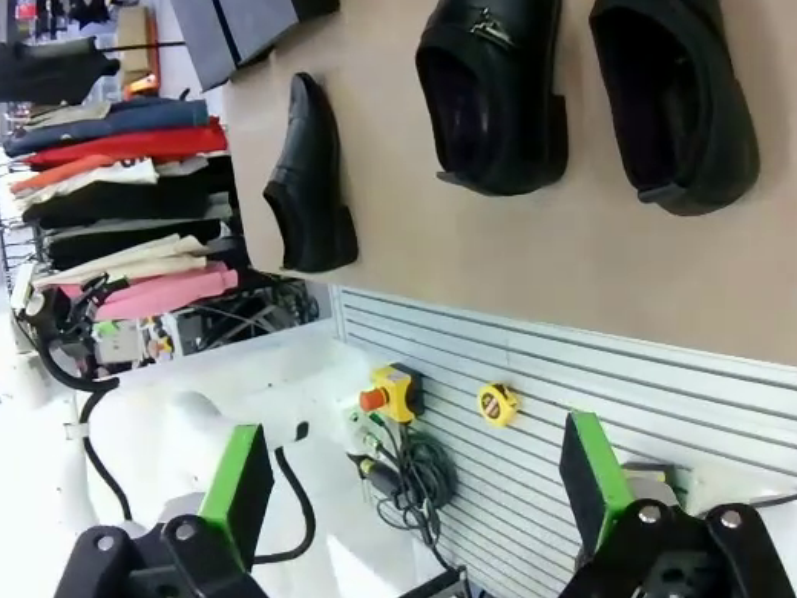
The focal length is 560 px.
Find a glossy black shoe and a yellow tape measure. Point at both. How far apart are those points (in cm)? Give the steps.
Glossy black shoe: at (302, 192), depth ≈ 69.3 cm
Yellow tape measure: at (495, 402), depth ≈ 75.9 cm
Offset across the image ≈ 38.1 cm
Depth offset = 75.9 - 69.3 = 6.6 cm
Distance = √(offset across the image² + depth offset²) = √(38.1² + 6.6²) = 38.7 cm
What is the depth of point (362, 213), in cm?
71.4
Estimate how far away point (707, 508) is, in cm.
51.7
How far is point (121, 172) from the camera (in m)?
1.684
